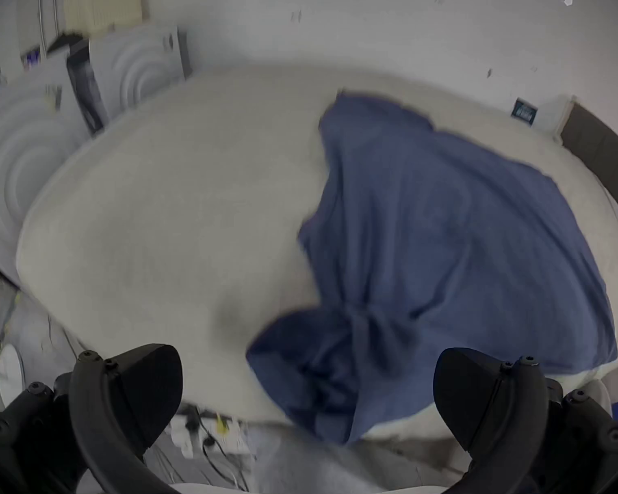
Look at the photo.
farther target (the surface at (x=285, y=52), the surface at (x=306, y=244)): the surface at (x=285, y=52)
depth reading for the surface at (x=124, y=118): 48.7 cm
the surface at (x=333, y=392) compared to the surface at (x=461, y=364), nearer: the surface at (x=461, y=364)
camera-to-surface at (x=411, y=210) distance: 26.5 cm
